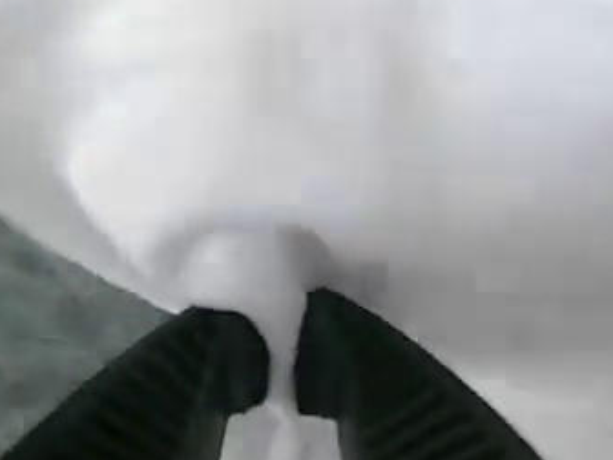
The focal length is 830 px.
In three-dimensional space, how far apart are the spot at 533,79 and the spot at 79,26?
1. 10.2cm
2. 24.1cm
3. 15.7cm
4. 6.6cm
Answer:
4
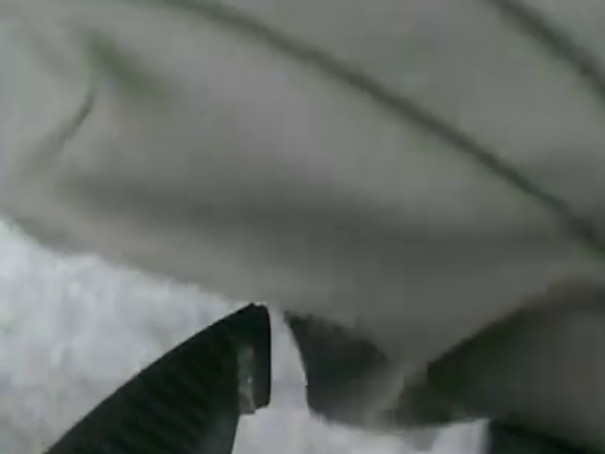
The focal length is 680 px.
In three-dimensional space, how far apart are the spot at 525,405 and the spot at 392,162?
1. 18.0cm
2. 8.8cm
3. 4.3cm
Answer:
3
